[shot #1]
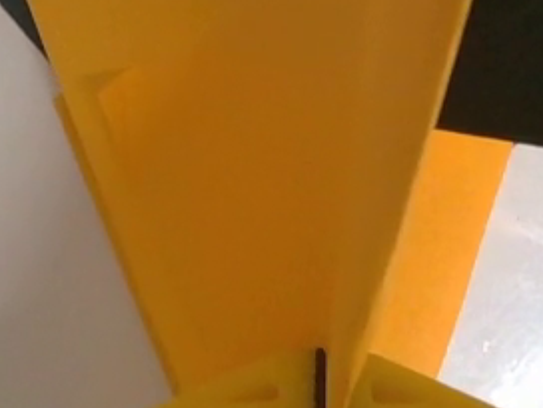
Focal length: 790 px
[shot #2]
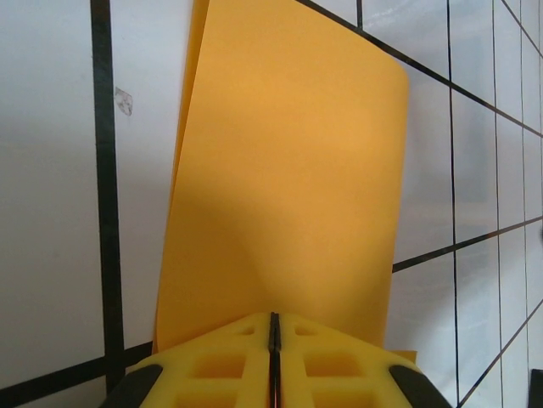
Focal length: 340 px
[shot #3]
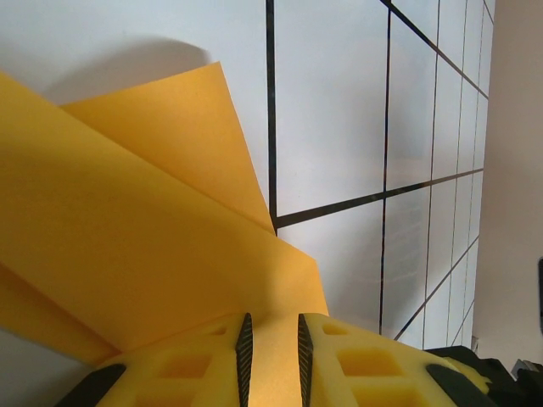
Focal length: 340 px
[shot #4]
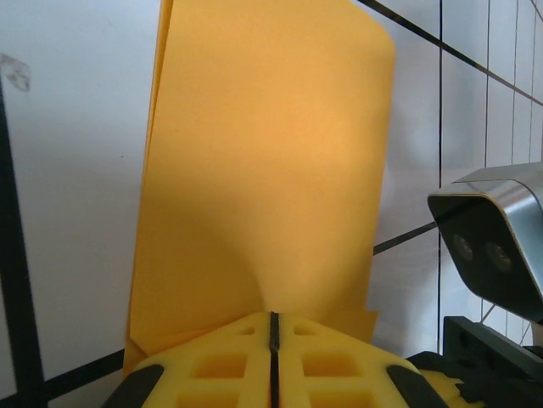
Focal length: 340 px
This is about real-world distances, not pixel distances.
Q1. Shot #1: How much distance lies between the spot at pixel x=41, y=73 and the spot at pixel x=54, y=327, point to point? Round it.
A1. Close to 3 cm.

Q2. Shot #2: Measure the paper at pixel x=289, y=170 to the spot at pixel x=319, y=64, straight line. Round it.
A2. Around 4 cm.

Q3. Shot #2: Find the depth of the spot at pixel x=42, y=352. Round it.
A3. Its depth is about 6 cm.

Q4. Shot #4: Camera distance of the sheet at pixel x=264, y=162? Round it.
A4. Looks like 10 cm.

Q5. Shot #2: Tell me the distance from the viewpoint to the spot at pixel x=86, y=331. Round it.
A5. I'd estimate 7 cm.

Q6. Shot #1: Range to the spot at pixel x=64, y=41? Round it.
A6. 11 cm, roughly.

